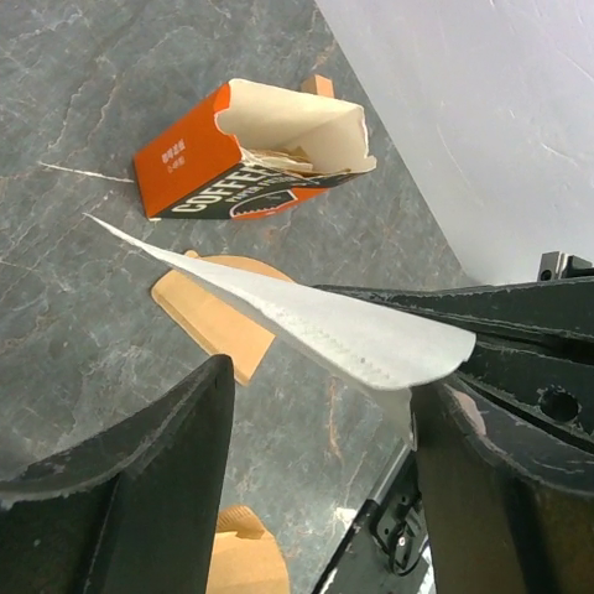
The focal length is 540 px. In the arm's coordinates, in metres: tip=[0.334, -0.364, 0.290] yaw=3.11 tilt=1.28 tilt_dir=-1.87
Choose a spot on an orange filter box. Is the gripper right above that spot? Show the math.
Orange filter box: pixel (207, 167)
Where the gripper would land: (319, 365)
Gap right in the image ≈ 0.054 m (measured parallel to the ground, though from here the point appears left of the landing spot)
Gap up in the image ≈ 0.161 m
Image right, in the arm's axes = (cos(yaw), sin(yaw)) = (cos(3.11), sin(3.11)) = (-1.000, 0.032)
Image up, in the arm's axes = (-sin(yaw), cos(yaw)) = (-0.032, -1.000)
Move = gap right × image right + gap up × image up = 0.054 × (-1.000, 0.032) + 0.161 × (-0.032, -1.000) = (-0.059, -0.159) m
Target = tip + move = (0.334, -0.364) + (-0.059, -0.159) = (0.275, -0.523) m
Length of the move = √((-0.059)² + (-0.159)²) = 0.170 m
Lined up (within 0.02 m)? 0.170 ≥ 0.02, so no
